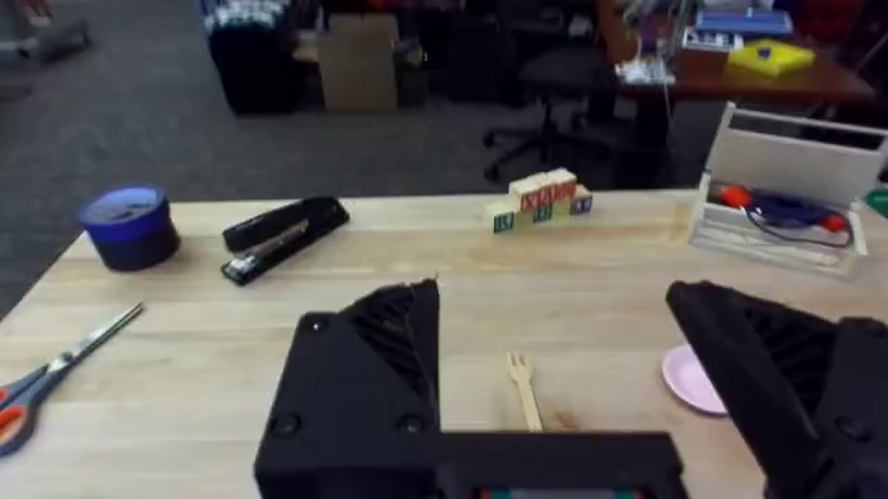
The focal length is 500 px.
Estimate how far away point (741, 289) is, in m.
0.594
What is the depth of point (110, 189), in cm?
252.1
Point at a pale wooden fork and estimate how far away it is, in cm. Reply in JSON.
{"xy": [516, 359], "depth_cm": 51.3}
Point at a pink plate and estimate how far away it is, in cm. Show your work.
Position in the image: (686, 376)
Opposite edges: (671, 351), (705, 411)
Size in the image = √((705 - 671)² + (411 - 351)²) = 69 px
Physical size ≈ 6.6 cm
Distance from the camera = focal length × physical size / size in the image = 500 × 6.6 / 69 = 47.8 cm
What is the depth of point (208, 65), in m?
4.021
